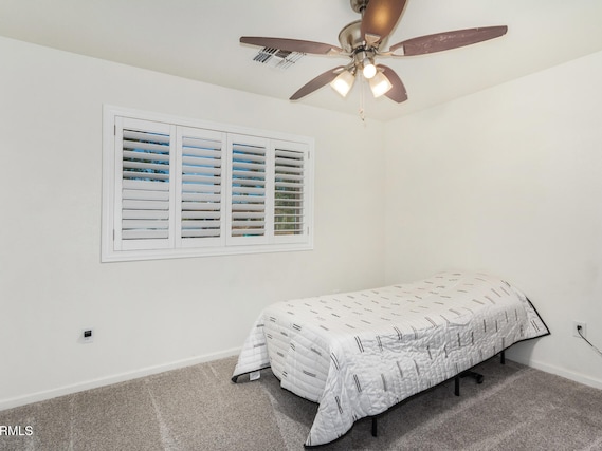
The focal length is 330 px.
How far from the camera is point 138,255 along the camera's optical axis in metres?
2.67

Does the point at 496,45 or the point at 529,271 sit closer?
the point at 496,45

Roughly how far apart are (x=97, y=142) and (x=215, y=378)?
2063mm

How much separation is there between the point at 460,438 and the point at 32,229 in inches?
121

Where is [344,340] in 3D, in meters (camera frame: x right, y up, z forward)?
(0.24, -0.65, 1.87)

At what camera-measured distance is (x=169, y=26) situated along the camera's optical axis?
6.96ft

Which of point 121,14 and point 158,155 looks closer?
point 121,14

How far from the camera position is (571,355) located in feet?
8.77

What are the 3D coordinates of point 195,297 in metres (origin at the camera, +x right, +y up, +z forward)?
(-0.94, -0.64, 2.95)

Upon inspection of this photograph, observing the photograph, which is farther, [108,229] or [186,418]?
[108,229]

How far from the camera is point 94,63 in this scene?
98.7 inches

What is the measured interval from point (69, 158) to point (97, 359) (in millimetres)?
1529

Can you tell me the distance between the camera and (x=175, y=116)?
2.82 m

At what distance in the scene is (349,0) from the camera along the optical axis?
1.84 m

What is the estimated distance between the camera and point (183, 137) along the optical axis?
286 centimetres

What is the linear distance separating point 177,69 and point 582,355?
393 centimetres

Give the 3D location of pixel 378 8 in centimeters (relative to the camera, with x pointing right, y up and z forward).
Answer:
(33, 92, 142)

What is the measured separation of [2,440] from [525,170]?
418 centimetres

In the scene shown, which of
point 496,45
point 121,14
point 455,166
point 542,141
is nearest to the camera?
point 121,14

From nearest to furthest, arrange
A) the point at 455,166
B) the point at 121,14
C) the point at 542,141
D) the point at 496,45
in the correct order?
the point at 121,14 < the point at 496,45 < the point at 542,141 < the point at 455,166

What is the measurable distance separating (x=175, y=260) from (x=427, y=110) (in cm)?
307

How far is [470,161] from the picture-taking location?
3332 mm

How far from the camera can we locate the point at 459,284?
2858 millimetres
